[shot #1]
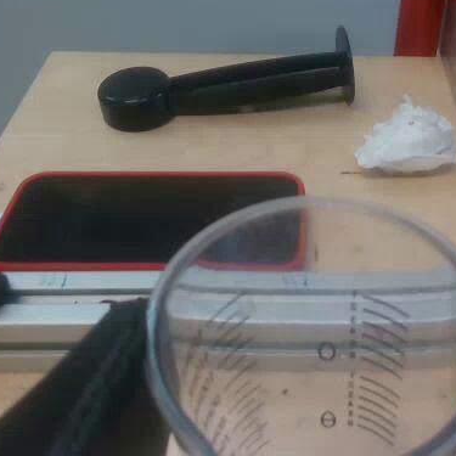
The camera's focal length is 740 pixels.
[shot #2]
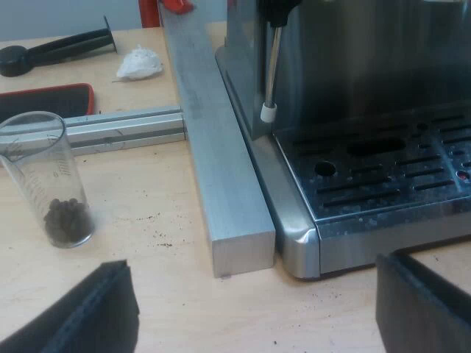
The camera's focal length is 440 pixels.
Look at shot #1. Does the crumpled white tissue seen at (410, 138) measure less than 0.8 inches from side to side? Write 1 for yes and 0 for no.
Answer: 0
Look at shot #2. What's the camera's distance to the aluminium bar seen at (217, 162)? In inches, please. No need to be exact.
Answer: 16
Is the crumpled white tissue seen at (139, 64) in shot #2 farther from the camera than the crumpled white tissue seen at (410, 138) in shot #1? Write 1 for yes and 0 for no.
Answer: 1
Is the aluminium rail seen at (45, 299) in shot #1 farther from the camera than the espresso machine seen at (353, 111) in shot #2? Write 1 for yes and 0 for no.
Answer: 0
